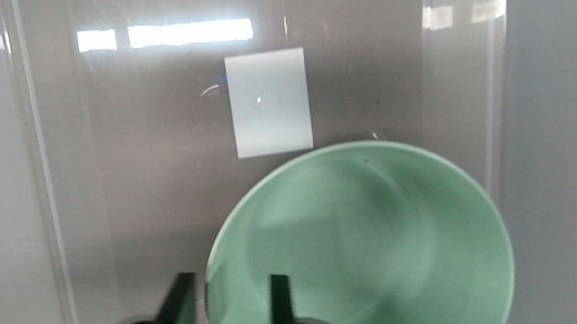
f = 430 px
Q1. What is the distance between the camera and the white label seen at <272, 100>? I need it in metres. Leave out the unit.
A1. 0.196

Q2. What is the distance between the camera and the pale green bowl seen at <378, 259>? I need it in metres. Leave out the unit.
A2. 0.214

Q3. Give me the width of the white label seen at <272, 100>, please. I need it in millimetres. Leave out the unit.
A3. 35

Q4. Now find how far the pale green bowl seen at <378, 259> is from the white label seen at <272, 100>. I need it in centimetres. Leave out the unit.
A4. 9.5

